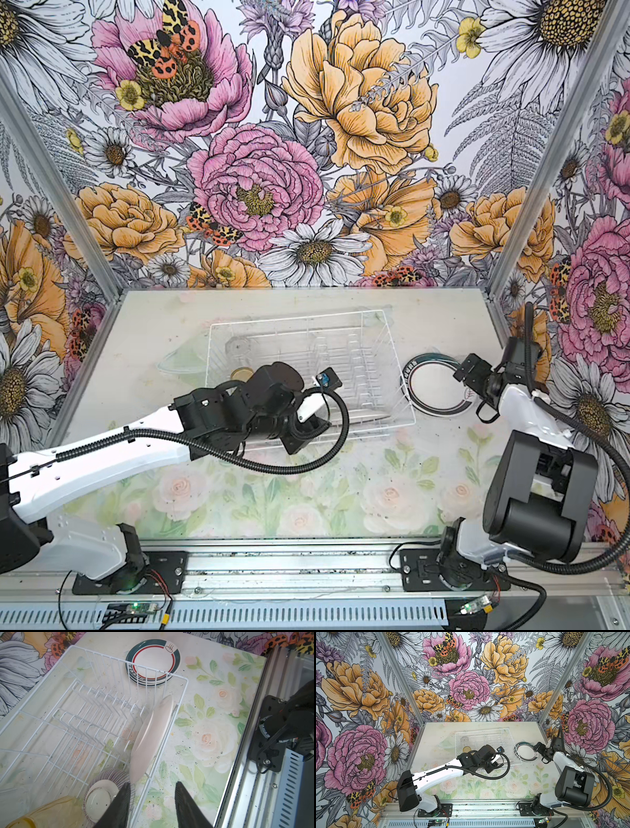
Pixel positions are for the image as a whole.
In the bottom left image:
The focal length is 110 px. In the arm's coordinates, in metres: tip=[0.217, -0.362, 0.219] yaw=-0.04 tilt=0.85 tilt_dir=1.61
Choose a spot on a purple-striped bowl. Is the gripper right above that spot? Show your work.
Purple-striped bowl: at (101, 795)
Spot straight below the gripper: (159, 779)
Gap right in the picture ~ -0.106 m
Gap up in the picture ~ -0.022 m
Picture right, in the arm's axes = (cos(yaw), sin(yaw)) = (cos(-0.04), sin(-0.04)) = (0.999, -0.040)
Picture up, in the arm's axes = (-sin(yaw), cos(yaw)) = (0.040, 0.999)
Move = gap right * picture right + gap up * picture up = -0.106 * (0.999, -0.040) + (-0.022) * (0.040, 0.999) = (-0.107, -0.018) m
Goal = tip + move = (0.217, -0.362) + (-0.107, -0.018) = (0.110, -0.380) m
Distance to move = sqrt((-0.107)**2 + (-0.018)**2) = 0.109 m
Lined up (within 0.02 m)? 0.109 >= 0.02, so no
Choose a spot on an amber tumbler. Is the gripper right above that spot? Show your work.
Amber tumbler: at (46, 813)
Spot straight below the gripper: (159, 779)
Gap right in the picture ~ -0.196 m
Gap up in the picture ~ -0.048 m
Picture right, in the arm's axes = (cos(yaw), sin(yaw)) = (cos(-0.04), sin(-0.04)) = (0.999, -0.040)
Picture up, in the arm's axes = (-sin(yaw), cos(yaw)) = (0.040, 0.999)
Move = gap right * picture right + gap up * picture up = -0.196 * (0.999, -0.040) + (-0.048) * (0.040, 0.999) = (-0.198, -0.040) m
Goal = tip + move = (0.217, -0.362) + (-0.198, -0.040) = (0.019, -0.402) m
Distance to move = sqrt((-0.198)**2 + (-0.040)**2) = 0.202 m
Lined up (within 0.02 m)? 0.202 >= 0.02, so no
